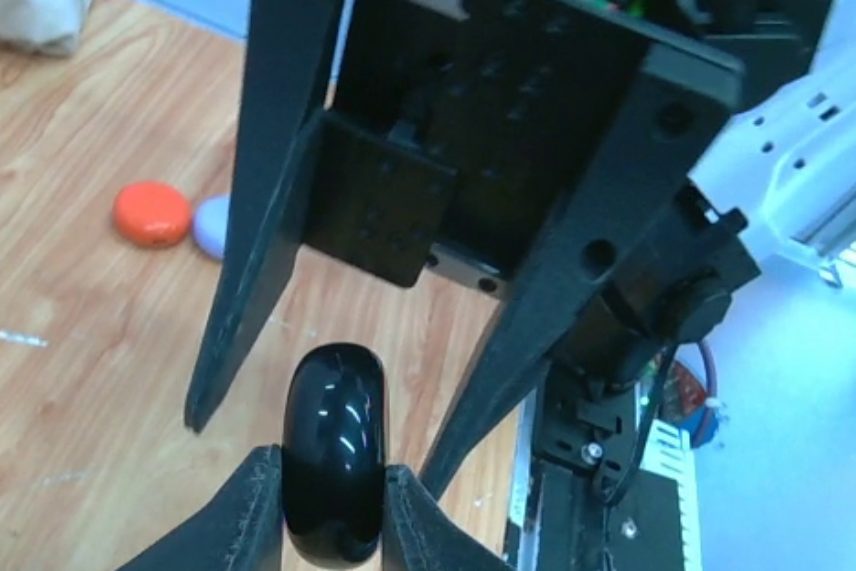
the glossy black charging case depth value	14 centimetres.
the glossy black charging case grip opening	2 centimetres.
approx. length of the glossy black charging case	5 centimetres.
